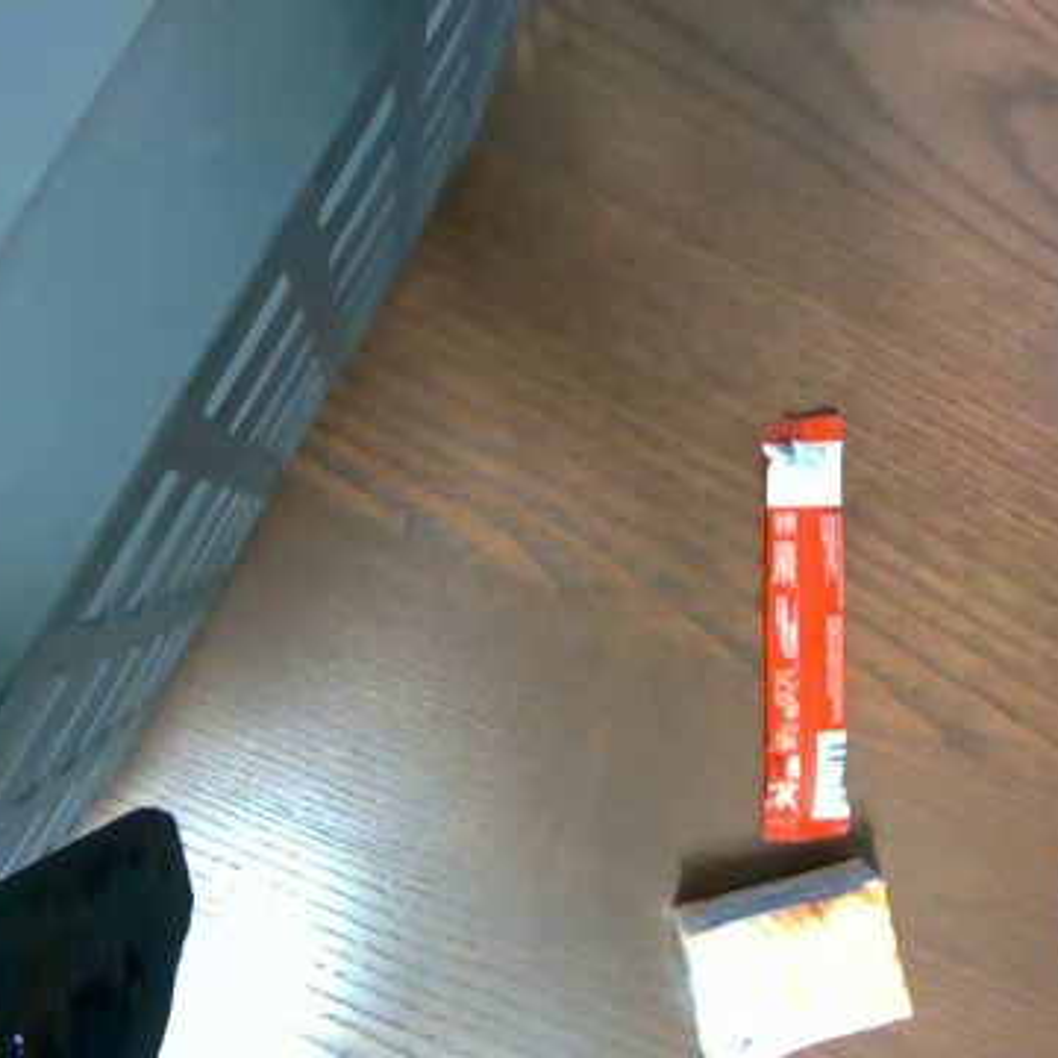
1. Test: the red stick packet width greater than 2.3 in?
a) No
b) Yes
a)
2. What is the maximum extent of the red stick packet?
a) 6.2 in
b) 10.2 in
a)
3. Tell me the distance between the camera and the red stick packet.
a) 14.2 in
b) 26.8 in
c) 7.5 in
a)
